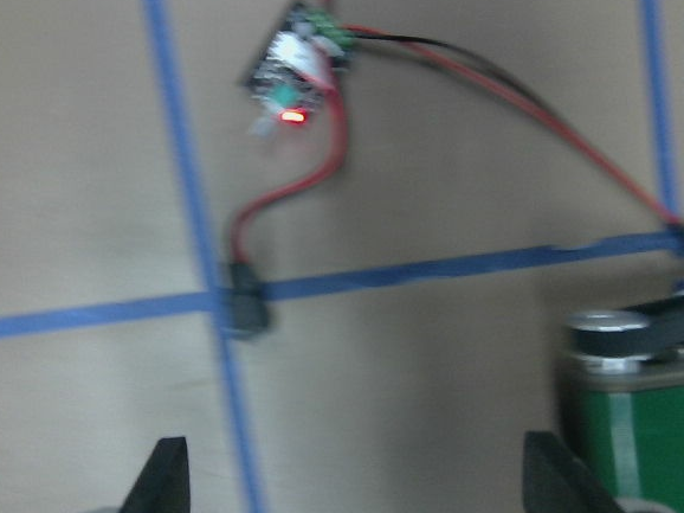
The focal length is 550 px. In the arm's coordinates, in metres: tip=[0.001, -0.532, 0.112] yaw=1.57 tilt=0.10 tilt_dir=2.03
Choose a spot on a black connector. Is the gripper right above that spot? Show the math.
Black connector: pixel (249, 312)
Going straight down, the gripper lands at: (313, 347)
Error right in the image ≈ -0.032 m
Error up in the image ≈ 0.019 m
Image right, in the arm's axes = (cos(yaw), sin(yaw)) = (cos(1.57), sin(1.57)) = (0.001, 1.000)
Image up, in the arm's axes = (-sin(yaw), cos(yaw)) = (-1.000, 0.001)
Move = error right * image right + error up * image up = -0.032 * (0.001, 1.000) + 0.019 * (-1.000, 0.001) = (-0.019, -0.032) m
Goal = tip + move = (0.001, -0.532) + (-0.019, -0.032) = (-0.018, -0.564) m
Distance to move = sqrt((-0.019)^2 + (-0.032)^2) = 0.037 m
Lined up (within 0.02 m)? 0.037 >= 0.02, so no
